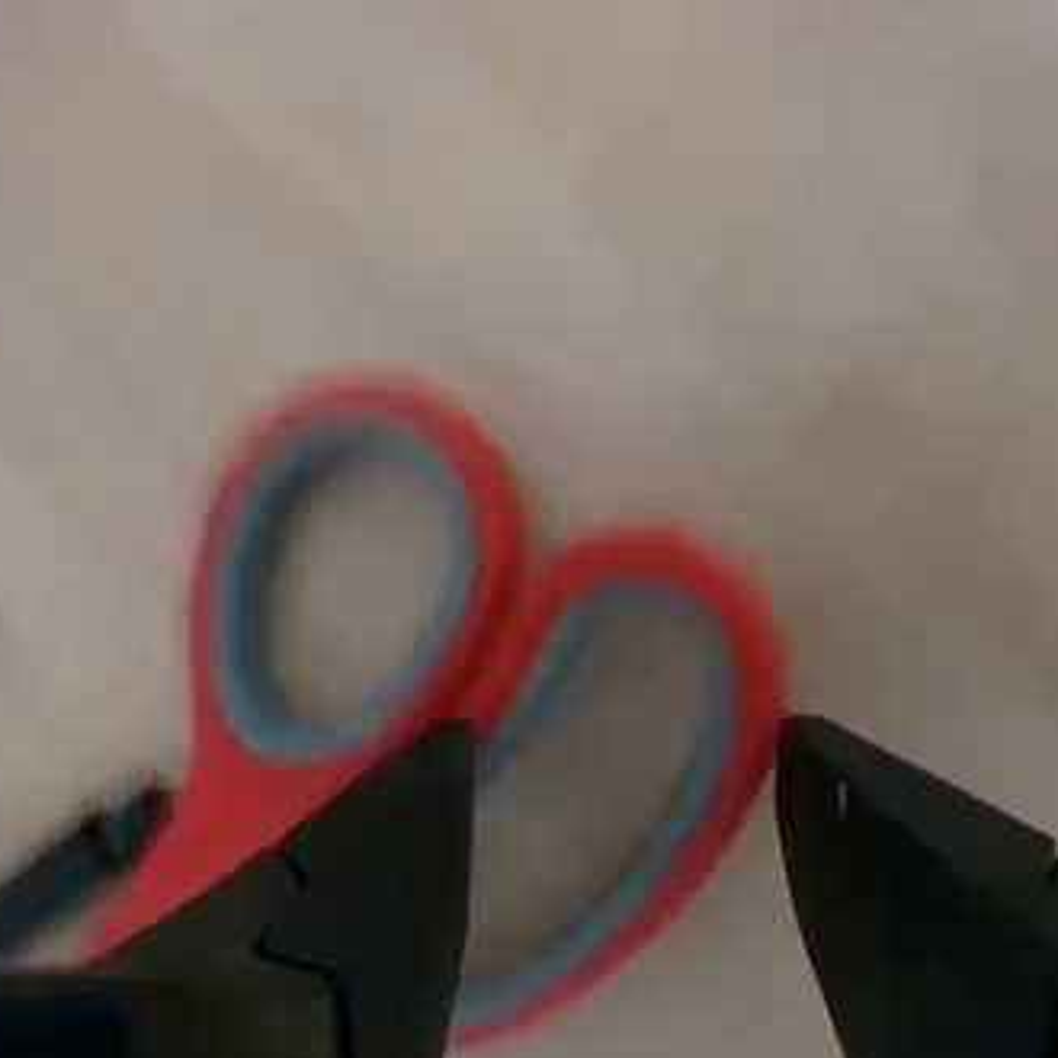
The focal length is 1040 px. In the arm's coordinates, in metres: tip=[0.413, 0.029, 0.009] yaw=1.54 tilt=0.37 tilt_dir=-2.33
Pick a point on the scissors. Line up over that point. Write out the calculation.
Scissors: at (485, 674)
Spot straight below the gripper: (634, 733)
Gap right in the image ~ -0.017 m
Gap up in the image ~ 0.006 m
Image right, in the arm's axes = (cos(yaw), sin(yaw)) = (cos(1.54), sin(1.54)) = (0.031, 1.000)
Image up, in the arm's axes = (-sin(yaw), cos(yaw)) = (-1.000, 0.031)
Move = gap right * image right + gap up * image up = -0.017 * (0.031, 1.000) + 0.006 * (-1.000, 0.031) = (-0.007, -0.017) m
Target = tip + move = (0.413, 0.029) + (-0.007, -0.017) = (0.406, 0.012) m
Length of the move = sqrt((-0.007)**2 + (-0.017)**2) = 0.018 m
Lined up before moving (within 0.02 m)? 0.018 < 0.02, so yes
